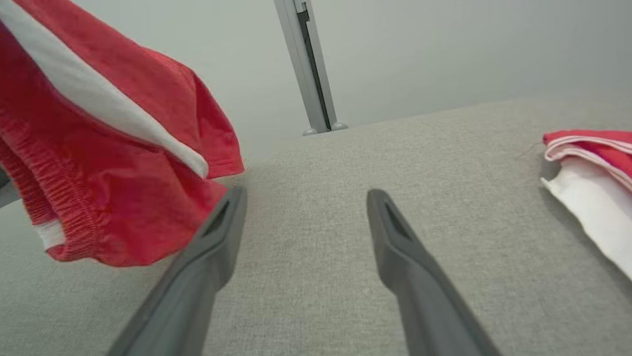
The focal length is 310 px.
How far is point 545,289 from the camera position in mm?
169

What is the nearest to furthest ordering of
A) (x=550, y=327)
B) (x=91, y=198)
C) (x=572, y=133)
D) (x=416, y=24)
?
(x=550, y=327) < (x=91, y=198) < (x=572, y=133) < (x=416, y=24)

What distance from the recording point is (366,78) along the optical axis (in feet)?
2.147

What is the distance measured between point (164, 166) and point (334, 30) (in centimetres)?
50.9

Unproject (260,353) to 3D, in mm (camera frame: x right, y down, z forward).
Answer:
(-33, 103, 178)

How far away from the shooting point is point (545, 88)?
24.32 inches

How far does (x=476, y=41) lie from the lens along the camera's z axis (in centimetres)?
58.9

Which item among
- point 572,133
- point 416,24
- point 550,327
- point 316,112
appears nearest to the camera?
point 550,327

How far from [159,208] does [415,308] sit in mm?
193

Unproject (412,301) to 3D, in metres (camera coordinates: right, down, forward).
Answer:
(0.021, 0.028, 0.068)

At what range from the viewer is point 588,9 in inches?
20.83

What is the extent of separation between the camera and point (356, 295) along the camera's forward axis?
19.3cm

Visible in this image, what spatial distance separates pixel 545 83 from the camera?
0.612 m

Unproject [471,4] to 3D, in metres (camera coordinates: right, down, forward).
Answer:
(0.282, -0.314, 0.555)

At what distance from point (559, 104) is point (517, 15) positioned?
12.40 inches

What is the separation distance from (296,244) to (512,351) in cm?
14.9

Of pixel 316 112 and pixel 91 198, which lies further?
pixel 316 112

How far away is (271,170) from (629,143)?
30.7 cm

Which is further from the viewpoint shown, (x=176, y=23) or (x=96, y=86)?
(x=176, y=23)

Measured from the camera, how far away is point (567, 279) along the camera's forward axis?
0.562ft

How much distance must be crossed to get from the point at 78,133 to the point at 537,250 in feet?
0.931

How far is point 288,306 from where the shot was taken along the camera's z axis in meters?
0.197

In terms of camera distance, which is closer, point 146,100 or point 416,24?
point 146,100
